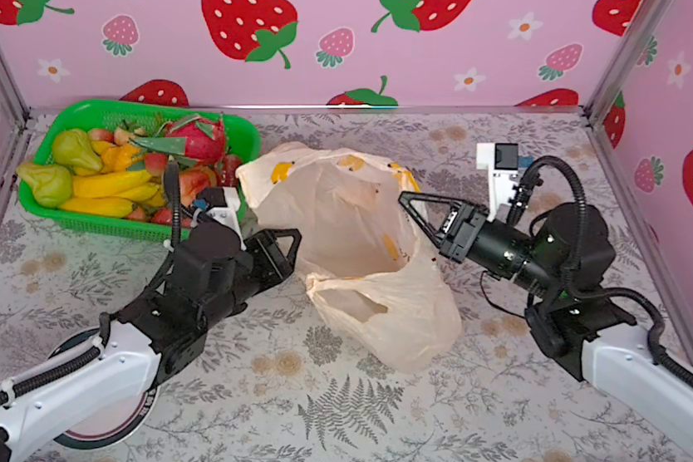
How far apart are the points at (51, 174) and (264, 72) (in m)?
0.446
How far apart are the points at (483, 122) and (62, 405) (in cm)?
98.7
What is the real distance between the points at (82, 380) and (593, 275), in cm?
50.2
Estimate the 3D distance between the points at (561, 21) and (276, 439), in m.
0.883
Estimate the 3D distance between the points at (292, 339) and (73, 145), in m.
0.495
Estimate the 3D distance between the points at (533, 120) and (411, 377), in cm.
62.8
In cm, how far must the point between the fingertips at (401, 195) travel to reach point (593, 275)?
22.7
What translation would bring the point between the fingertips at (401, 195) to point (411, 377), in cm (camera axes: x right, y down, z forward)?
4.4, 27.4, 14.4
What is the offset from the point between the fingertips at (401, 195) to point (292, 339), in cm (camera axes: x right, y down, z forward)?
-12.9, 23.0, 18.5
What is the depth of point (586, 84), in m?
1.229
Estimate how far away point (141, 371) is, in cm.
58.2
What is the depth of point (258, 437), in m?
0.843
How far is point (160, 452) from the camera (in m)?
0.831
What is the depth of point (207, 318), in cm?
66.4
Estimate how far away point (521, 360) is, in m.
0.908
